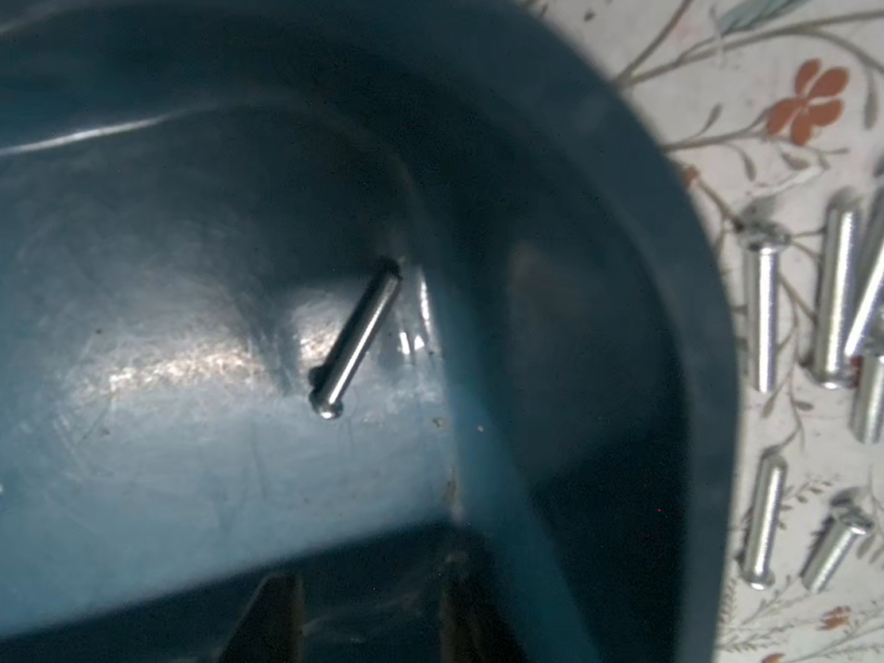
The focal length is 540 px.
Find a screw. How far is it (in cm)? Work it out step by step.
Position in the image: (361, 329)
Endpoints: (319, 414), (392, 262)
Apparent size = √((392 − 319)² + (414 − 262)²) = 169 px
Physical size ≈ 3.7 cm
Distance from the camera = focal length × physical size ÷ apparent size = 540 × 3.7 ÷ 169 = 11.8 cm
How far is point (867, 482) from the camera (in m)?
0.160
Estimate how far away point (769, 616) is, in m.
0.183
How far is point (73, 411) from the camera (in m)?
0.115
